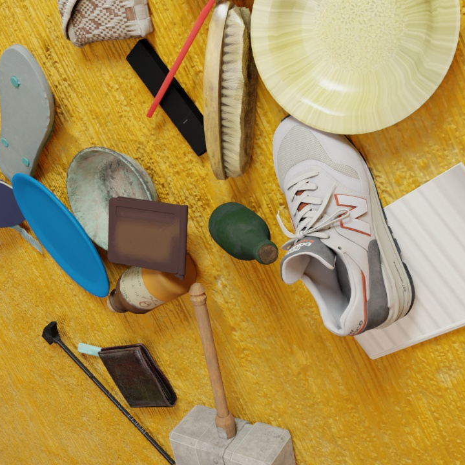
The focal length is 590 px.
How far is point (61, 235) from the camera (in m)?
0.872
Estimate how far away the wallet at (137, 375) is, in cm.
95.3
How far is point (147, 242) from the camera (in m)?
0.739
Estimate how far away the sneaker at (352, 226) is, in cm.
57.9
